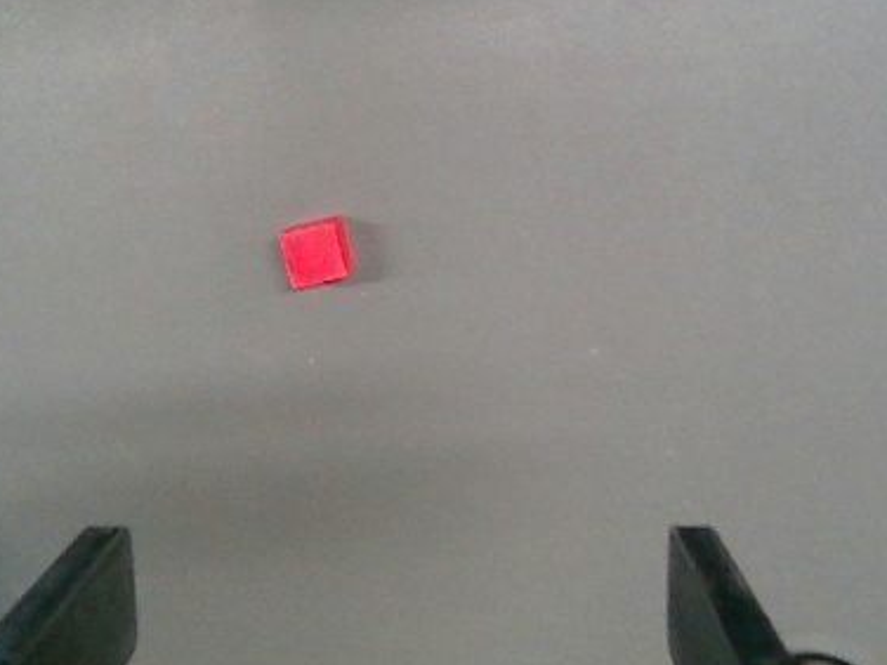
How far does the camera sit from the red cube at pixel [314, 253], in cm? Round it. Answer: 59
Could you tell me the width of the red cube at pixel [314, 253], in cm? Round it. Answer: 4
